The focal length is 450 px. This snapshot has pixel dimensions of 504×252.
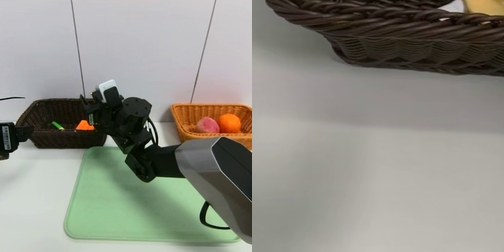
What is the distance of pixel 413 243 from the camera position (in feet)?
0.952

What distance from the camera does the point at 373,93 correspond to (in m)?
0.336

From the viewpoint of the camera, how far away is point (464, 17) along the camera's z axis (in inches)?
9.49

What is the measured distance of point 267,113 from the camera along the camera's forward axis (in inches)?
12.98

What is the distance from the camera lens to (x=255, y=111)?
1.086ft

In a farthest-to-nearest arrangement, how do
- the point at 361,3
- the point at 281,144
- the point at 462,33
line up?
the point at 361,3 → the point at 281,144 → the point at 462,33

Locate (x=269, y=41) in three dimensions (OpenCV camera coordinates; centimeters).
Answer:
(-8.7, -6.8, 35.6)

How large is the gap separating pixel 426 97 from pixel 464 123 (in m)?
0.034

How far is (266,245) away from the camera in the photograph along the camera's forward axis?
29.1 centimetres

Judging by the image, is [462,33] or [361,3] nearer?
[462,33]

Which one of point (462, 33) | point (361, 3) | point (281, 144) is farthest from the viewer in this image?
point (361, 3)

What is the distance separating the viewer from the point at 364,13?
0.243 meters

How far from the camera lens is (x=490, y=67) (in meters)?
0.323

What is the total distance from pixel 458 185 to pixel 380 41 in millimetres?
110

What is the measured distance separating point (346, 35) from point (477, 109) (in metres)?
0.129

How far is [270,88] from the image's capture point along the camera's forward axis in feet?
1.111

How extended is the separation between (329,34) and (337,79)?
97mm

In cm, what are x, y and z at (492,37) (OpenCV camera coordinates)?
(6.1, -4.7, 23.8)

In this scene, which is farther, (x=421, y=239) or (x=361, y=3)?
(x=361, y=3)

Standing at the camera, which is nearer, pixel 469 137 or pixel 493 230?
pixel 493 230

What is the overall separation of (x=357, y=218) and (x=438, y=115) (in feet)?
0.310

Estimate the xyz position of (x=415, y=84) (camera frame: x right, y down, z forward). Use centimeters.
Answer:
(2.8, -3.1, 33.8)

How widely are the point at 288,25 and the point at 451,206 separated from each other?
193 mm
